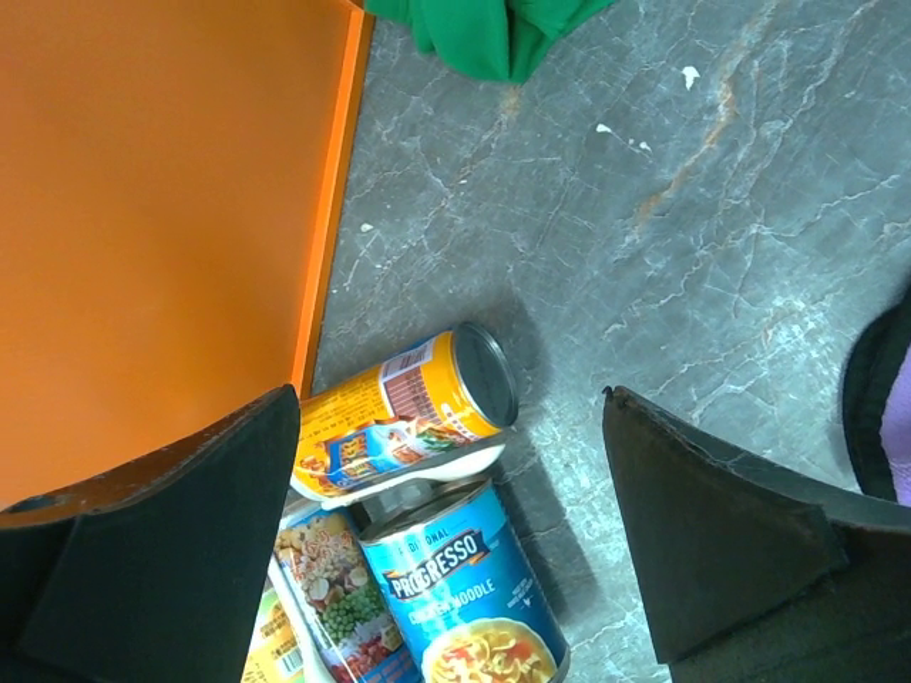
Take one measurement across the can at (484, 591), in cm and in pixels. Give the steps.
Real size ≈ 7.7 cm
Edges: (402, 630), (532, 570)
Size in the image = √((532 - 402)² + (630 - 570)²) = 143 px
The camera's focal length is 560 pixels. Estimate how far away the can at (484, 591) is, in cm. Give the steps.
Distance = focal length · real size / size in the image = 560 · 7.7 / 143 = 30.2 cm
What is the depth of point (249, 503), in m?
0.12
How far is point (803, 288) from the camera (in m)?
0.27
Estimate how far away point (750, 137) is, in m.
0.27
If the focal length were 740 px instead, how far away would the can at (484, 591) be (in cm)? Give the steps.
Distance = focal length · real size / size in the image = 740 · 7.7 / 143 = 39.8 cm
